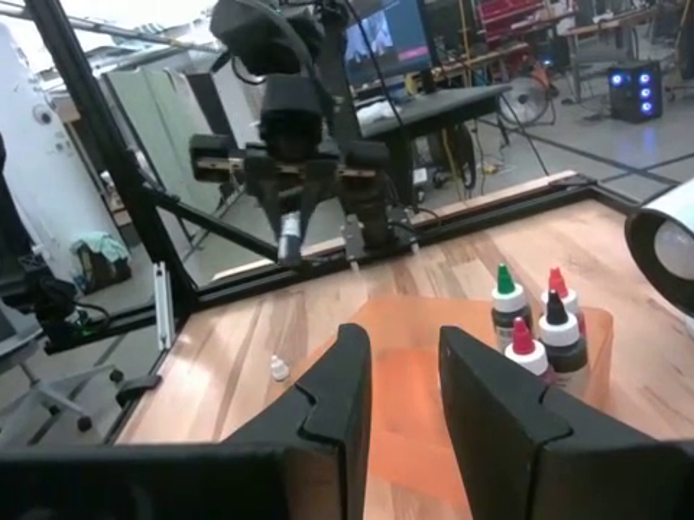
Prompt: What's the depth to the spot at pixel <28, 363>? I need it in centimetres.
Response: ~275.4 centimetres

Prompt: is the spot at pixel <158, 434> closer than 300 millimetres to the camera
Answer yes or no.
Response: no

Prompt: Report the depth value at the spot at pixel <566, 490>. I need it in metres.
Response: ~0.052 metres

